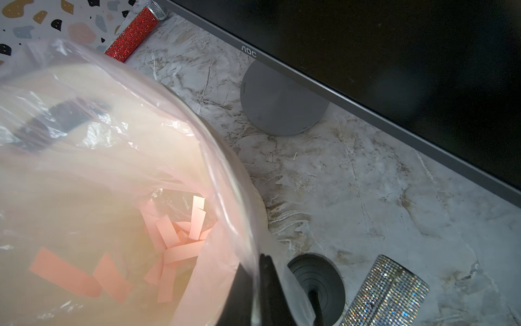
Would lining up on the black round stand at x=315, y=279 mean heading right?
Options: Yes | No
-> Yes
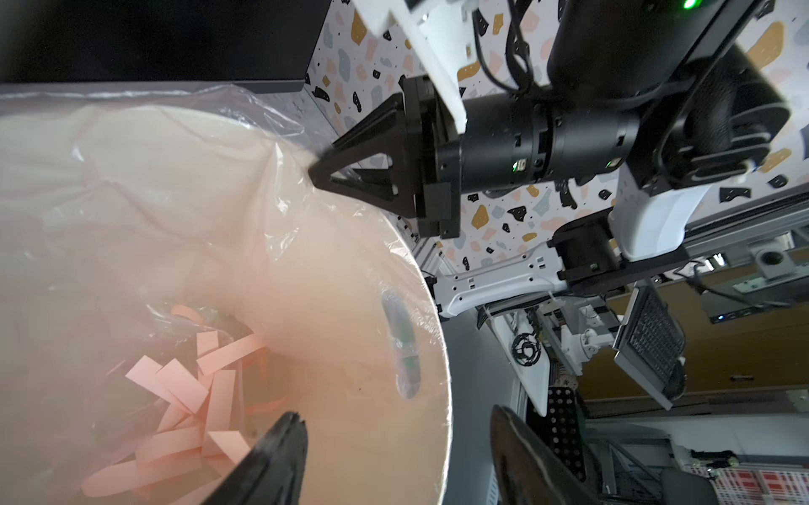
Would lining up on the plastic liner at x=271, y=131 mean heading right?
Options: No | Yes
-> No
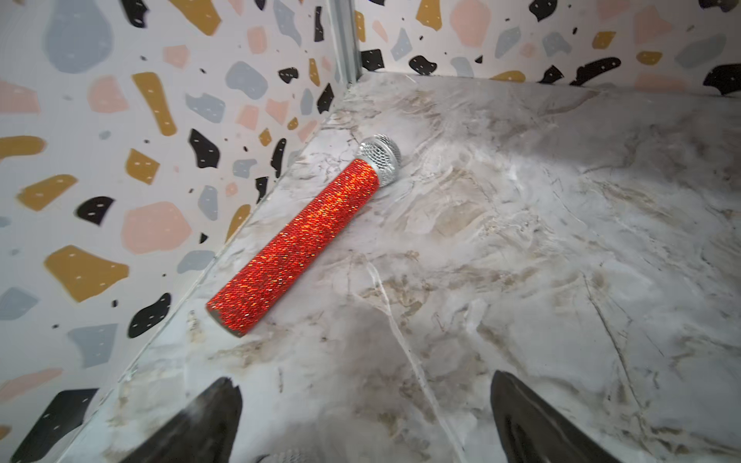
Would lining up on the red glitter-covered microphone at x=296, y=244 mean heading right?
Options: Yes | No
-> No
